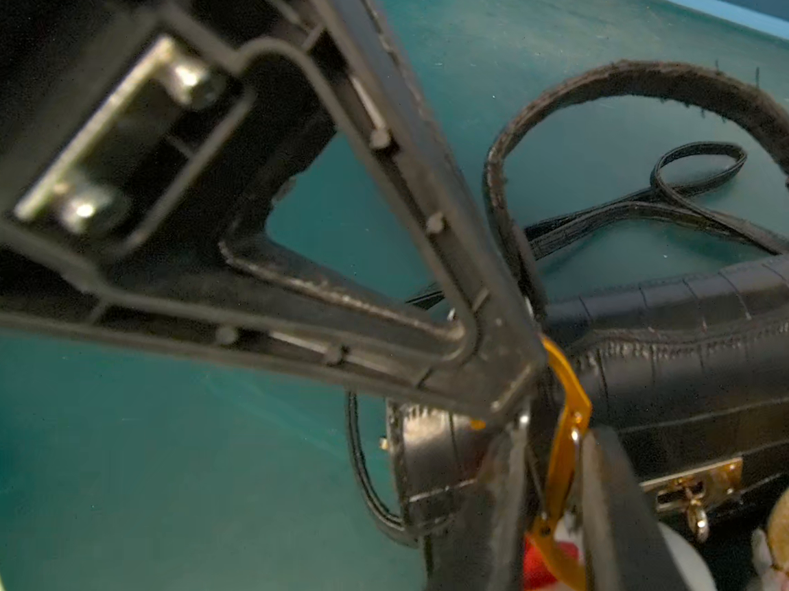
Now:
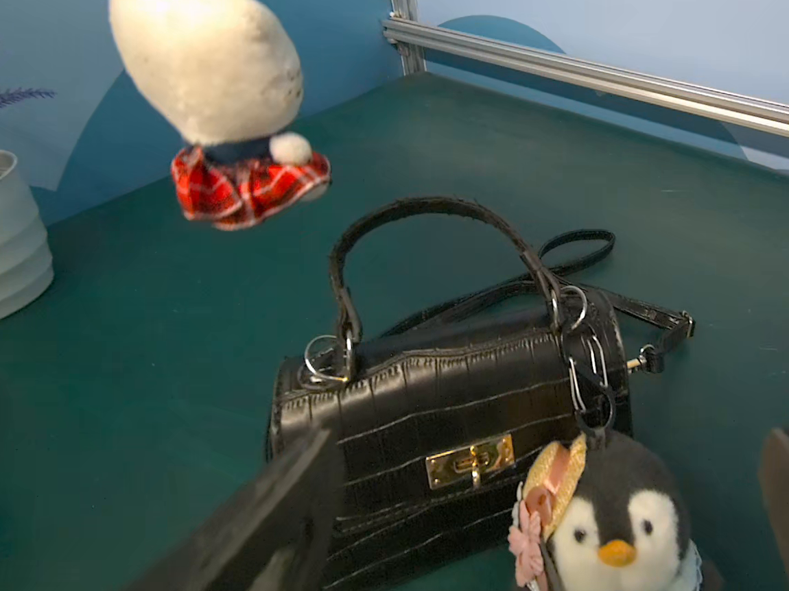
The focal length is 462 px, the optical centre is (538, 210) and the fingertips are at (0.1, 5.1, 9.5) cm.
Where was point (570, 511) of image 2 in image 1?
out of view
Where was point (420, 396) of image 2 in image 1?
[627, 404]
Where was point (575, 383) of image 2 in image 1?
out of view
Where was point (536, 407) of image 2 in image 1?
[786, 422]
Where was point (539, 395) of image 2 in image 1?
out of view
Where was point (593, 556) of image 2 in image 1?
out of view
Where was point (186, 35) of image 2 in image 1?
out of view
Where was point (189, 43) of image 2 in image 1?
out of view
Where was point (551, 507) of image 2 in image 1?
out of view
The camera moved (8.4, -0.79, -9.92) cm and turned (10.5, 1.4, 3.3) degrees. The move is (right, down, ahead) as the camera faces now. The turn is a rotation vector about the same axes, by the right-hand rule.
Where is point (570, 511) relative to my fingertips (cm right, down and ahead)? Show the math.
Same point in image 1: out of view, so can't triangulate
Depth by eye ≈ 19.9 cm
Right of the camera ≈ 1.4 cm
Down from the camera ≈ 12.2 cm
Offset = (right, down, depth) - fingertips = (1.4, 12.2, 19.9) - (0.1, 5.1, 9.5) = (1.3, 7.1, 10.4) cm
Would closing now pinch that exact spot? no
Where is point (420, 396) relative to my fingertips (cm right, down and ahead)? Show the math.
Same point in image 1: (627, 404)
Lens distortion: small
Corrected for the turn = (627, 404) rotated by (-10.5, -1.4, -3.3) degrees = (638, 506)
Shift in x = 638 - 420 = 218 px
Pixels from centre = 638 - 538 = 100 px
Depth = (focal length * move right - pixels from centre * move ahead) / shift = (462 * 8.4 - 100 * (-9.92)) / 218 = (3880.8 - (-992)) / 218 = 4872.8 / 218 = 22.4 cm
Right of the camera ≈ -5.7 cm
Down from the camera ≈ 8.4 cm
Offset = (right, down, depth) - fingertips = (-5.7, 8.4, 22.4) - (0.1, 5.1, 9.5) = (-5.8, 3.3, 12.9) cm
Would closing now pinch that exact spot? no
